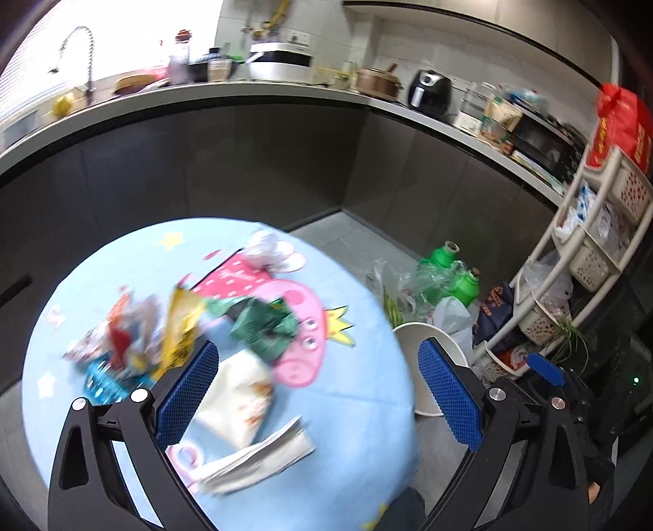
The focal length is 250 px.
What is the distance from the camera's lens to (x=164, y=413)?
6.0 cm

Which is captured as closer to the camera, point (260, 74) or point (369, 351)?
point (369, 351)

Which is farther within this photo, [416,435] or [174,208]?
[174,208]

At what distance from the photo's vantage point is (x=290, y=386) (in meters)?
0.25

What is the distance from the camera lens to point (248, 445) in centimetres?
17.8

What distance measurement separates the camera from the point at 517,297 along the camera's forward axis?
0.72 m

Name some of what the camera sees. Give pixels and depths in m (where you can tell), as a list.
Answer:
- white rack (588, 262)
- flat white paper (261, 460): 0.183 m
- white packet (237, 398): 0.196 m
- white bin (412, 339): 0.498 m
- yellow wrapper (182, 327): 0.209 m
- green wrapper (265, 327): 0.275 m

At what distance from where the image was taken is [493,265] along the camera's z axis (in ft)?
3.56

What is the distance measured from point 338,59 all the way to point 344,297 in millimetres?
1901

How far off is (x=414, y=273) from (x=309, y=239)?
609 mm

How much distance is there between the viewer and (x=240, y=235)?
41.5 cm

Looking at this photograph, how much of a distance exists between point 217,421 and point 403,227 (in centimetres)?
140.6

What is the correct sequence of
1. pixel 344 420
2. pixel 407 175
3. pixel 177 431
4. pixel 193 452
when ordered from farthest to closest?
pixel 407 175
pixel 344 420
pixel 193 452
pixel 177 431

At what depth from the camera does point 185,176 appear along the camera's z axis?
726mm

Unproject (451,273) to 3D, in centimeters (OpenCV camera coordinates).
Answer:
(50.9, -0.7, 88.6)

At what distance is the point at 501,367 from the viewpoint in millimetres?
744

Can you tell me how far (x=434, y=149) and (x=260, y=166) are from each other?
0.84 meters

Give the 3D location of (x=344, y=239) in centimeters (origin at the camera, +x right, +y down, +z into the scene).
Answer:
(13.8, -20.6, 145.5)
